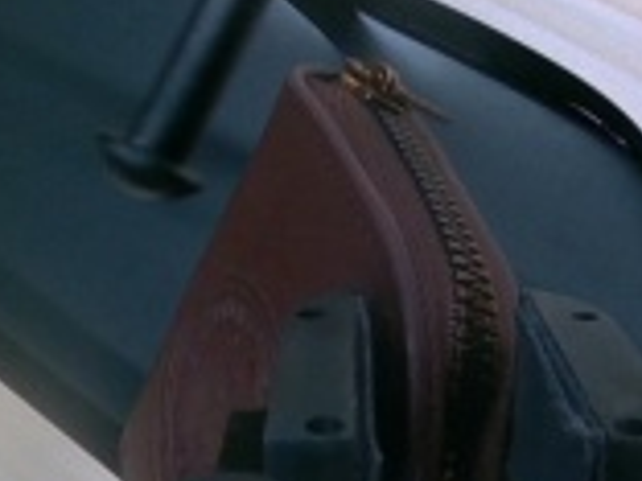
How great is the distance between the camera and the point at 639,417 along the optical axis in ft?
0.247

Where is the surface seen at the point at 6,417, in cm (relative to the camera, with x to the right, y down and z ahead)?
(-10.3, 5.9, 29.6)

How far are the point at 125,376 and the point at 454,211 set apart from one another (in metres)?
0.178

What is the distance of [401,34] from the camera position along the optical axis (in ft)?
0.870

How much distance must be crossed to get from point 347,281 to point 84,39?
213 mm

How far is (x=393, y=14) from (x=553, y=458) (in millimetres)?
195

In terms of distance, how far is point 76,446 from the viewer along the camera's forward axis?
0.932 ft

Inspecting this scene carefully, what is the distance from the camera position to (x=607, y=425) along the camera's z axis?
0.074m

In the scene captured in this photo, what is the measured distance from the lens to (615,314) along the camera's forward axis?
229mm

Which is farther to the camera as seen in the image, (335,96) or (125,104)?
(125,104)

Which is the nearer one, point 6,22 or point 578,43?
point 578,43

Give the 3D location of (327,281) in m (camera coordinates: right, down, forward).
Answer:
(0.001, 0.006, 0.132)

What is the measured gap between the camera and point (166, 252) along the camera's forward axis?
283mm

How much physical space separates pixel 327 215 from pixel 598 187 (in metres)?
0.126

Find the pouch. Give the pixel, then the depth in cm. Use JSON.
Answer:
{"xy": [281, 273], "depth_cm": 14.0}

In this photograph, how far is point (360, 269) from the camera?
127 millimetres

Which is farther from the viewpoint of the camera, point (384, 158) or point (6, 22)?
point (6, 22)

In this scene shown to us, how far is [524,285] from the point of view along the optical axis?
9.40 inches
